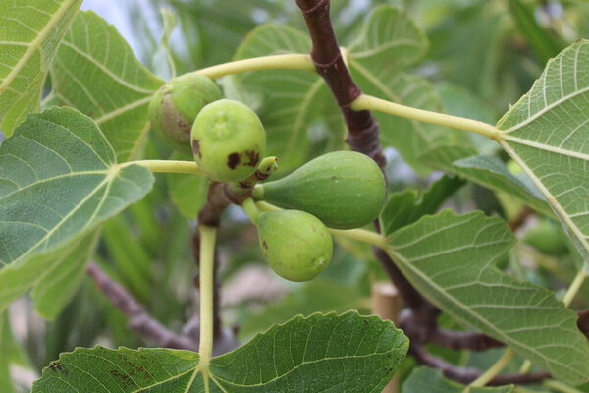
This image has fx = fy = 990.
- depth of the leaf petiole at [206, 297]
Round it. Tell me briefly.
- The depth of the leaf petiole at [206, 297] is 47 cm.
